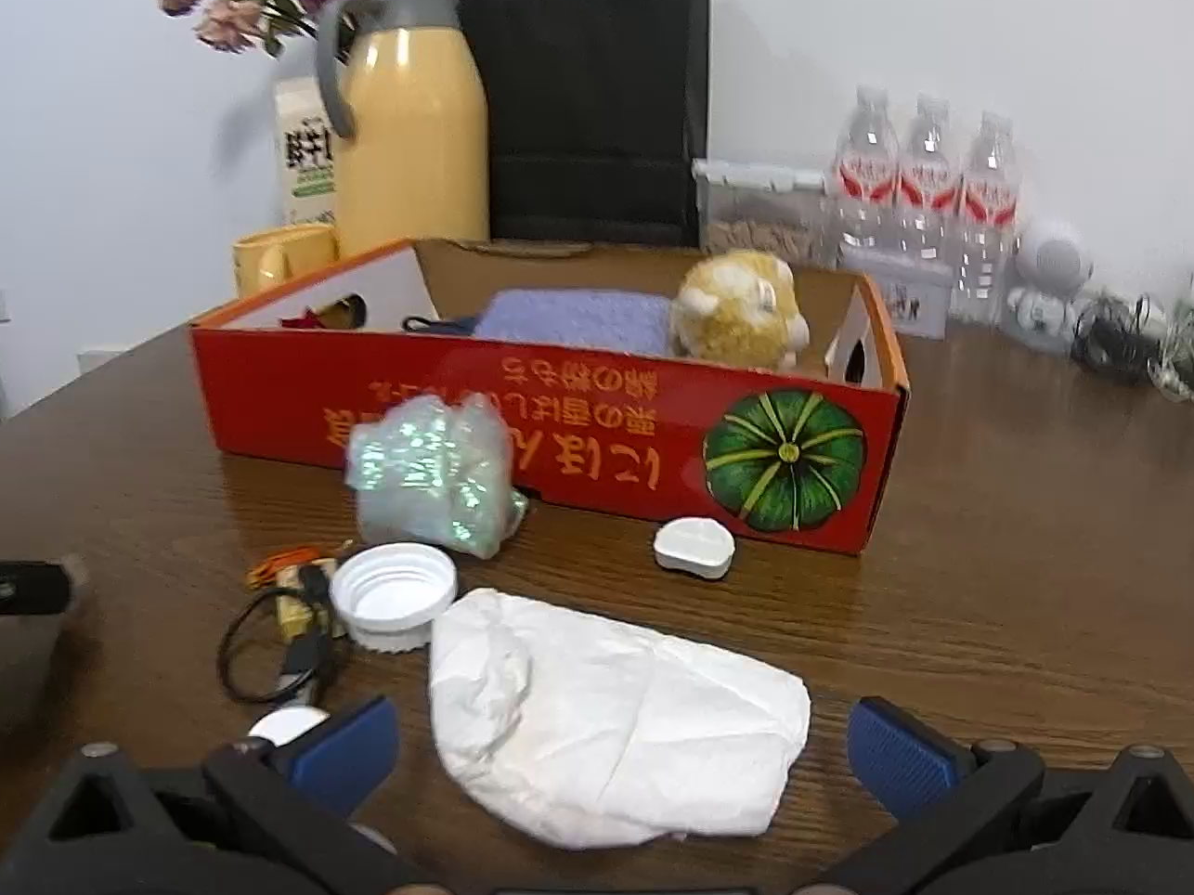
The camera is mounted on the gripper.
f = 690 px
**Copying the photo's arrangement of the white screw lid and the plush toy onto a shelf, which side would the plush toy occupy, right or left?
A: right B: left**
A

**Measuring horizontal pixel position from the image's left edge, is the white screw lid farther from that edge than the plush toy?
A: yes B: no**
B

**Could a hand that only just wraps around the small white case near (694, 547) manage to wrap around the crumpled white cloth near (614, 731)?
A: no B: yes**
A

